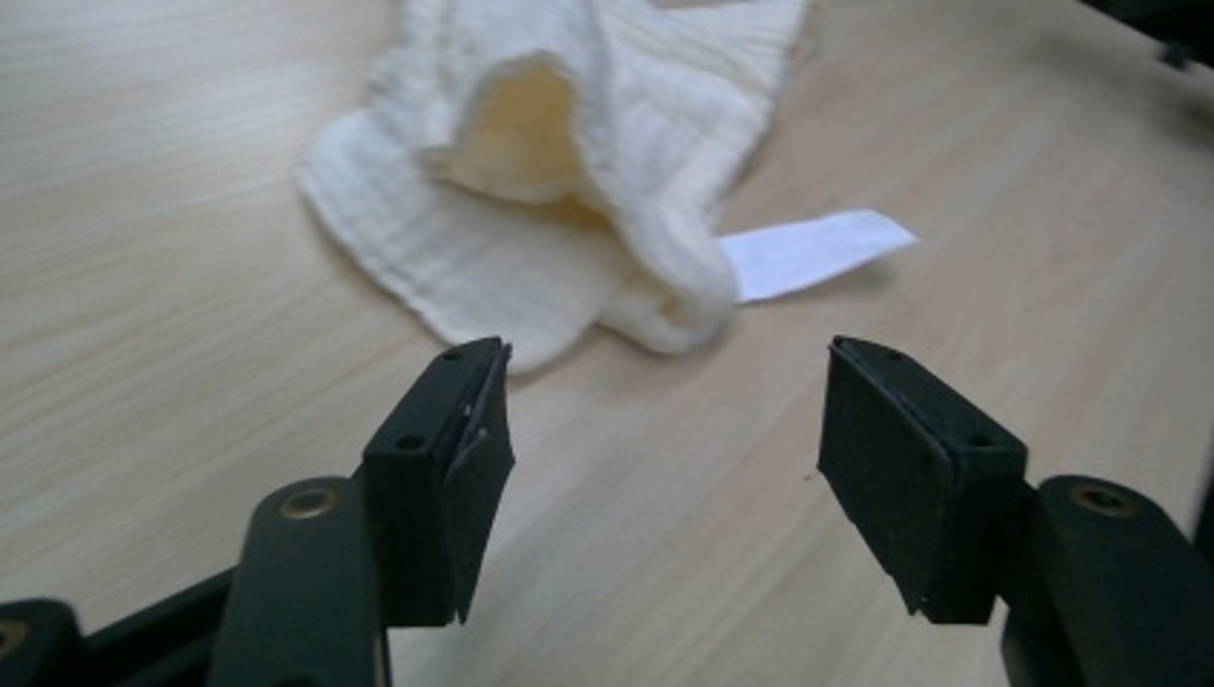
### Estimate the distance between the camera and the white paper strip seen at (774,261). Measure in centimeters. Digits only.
20.5

